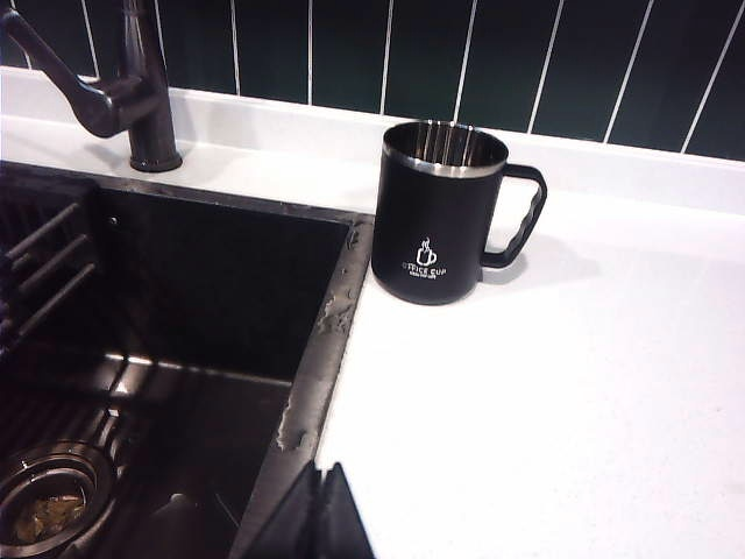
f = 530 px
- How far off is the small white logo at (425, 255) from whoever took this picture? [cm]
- about 35.9 centimetres
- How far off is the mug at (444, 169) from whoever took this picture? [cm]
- about 32.4 centimetres
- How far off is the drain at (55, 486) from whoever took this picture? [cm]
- about 47.7 centimetres
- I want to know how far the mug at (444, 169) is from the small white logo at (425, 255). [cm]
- about 6.3 centimetres
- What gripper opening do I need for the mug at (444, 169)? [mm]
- about 112 millimetres
